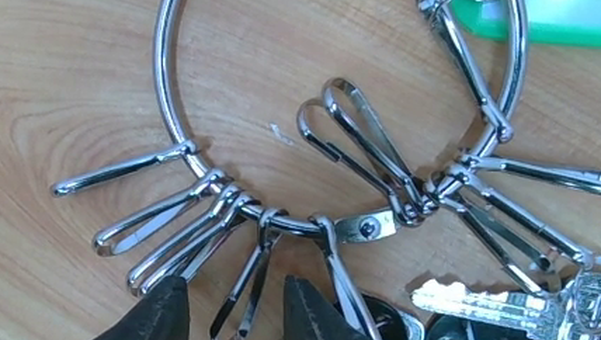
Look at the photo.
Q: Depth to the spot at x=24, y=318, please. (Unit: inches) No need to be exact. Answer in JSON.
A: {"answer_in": 6}
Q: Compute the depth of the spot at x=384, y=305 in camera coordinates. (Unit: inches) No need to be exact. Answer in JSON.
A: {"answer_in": 6}
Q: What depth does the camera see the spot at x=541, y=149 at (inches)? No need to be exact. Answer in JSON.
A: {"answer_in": 6}
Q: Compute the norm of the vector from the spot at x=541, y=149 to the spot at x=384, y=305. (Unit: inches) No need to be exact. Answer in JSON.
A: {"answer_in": 2}
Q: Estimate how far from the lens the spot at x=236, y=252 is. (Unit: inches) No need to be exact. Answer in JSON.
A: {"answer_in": 6}
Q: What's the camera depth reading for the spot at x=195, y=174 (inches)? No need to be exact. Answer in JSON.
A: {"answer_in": 6}
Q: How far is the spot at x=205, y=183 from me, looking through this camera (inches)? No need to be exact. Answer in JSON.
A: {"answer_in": 6}
